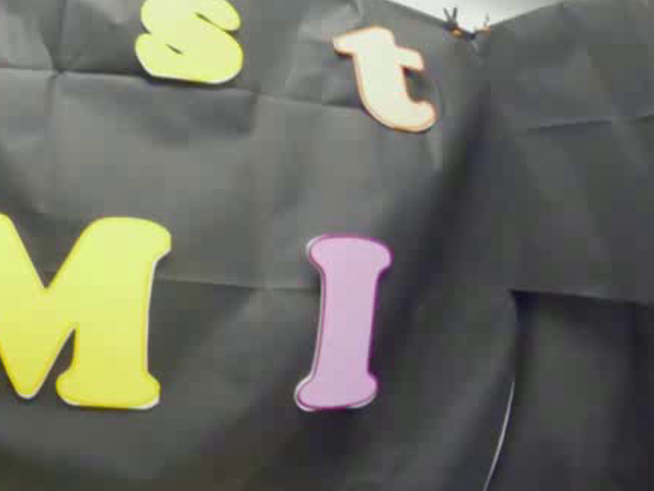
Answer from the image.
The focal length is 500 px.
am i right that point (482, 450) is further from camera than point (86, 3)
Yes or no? yes
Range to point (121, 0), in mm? 855 millimeters
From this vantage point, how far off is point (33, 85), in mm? 710 millimeters
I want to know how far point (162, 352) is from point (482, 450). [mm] 726 millimeters
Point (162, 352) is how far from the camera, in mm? 658 millimeters
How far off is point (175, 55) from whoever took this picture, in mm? 880 millimeters
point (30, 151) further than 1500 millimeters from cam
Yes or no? no
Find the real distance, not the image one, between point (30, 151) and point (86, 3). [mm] 430 millimeters
